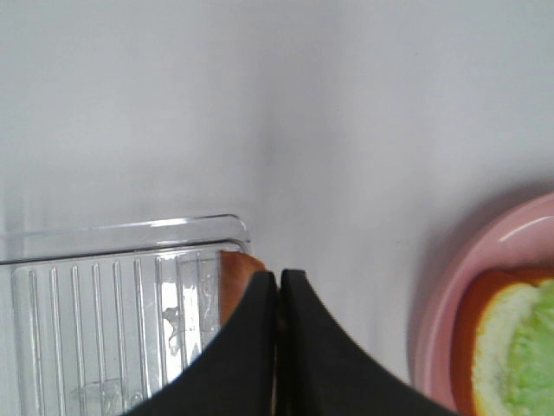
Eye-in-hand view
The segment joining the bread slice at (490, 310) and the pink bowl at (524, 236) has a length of 5.3 cm.
